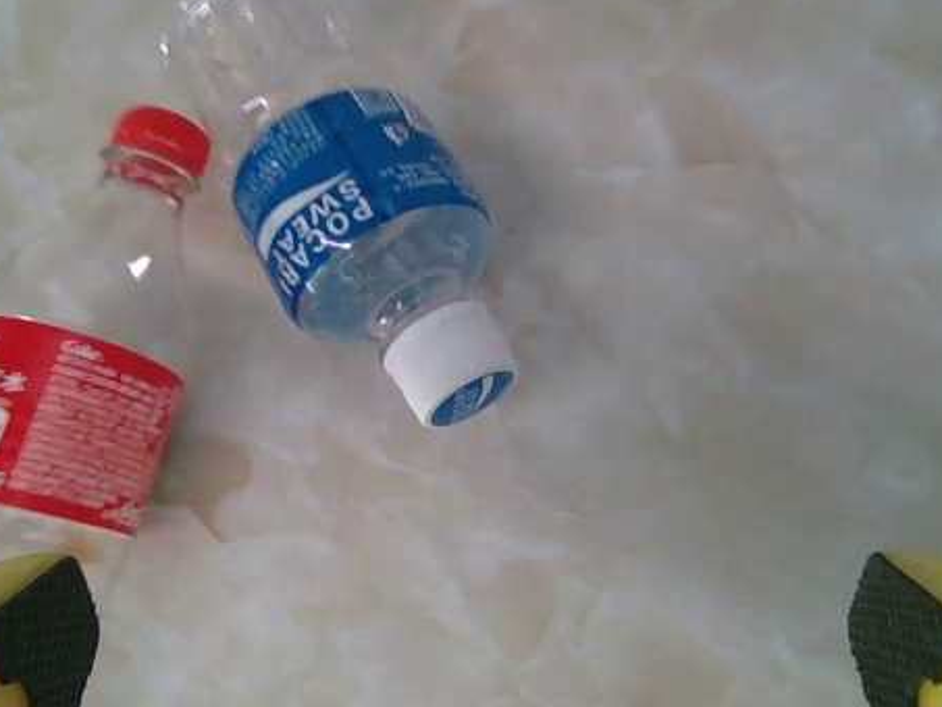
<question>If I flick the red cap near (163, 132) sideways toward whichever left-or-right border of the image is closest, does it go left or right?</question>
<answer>Left</answer>
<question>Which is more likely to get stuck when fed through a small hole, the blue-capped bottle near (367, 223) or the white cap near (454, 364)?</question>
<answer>The blue-capped bottle</answer>
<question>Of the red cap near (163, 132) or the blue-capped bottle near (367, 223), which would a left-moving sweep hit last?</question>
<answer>The red cap</answer>
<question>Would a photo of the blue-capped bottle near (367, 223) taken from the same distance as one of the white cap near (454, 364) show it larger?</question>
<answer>Yes</answer>
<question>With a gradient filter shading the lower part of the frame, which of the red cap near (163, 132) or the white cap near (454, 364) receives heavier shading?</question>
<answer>The white cap</answer>
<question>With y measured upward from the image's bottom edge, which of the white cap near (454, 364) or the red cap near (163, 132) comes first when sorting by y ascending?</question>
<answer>The white cap</answer>
